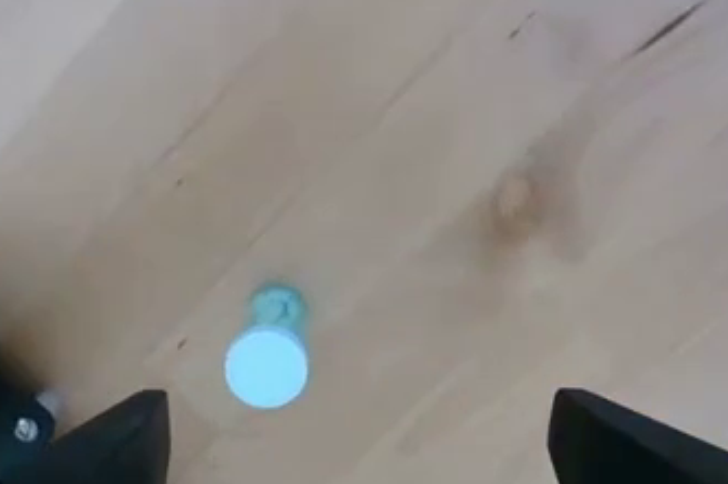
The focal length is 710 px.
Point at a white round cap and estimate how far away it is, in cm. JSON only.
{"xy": [266, 360], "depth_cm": 22.8}
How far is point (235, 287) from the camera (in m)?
0.28
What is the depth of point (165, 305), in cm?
28.9
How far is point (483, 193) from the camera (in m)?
0.27
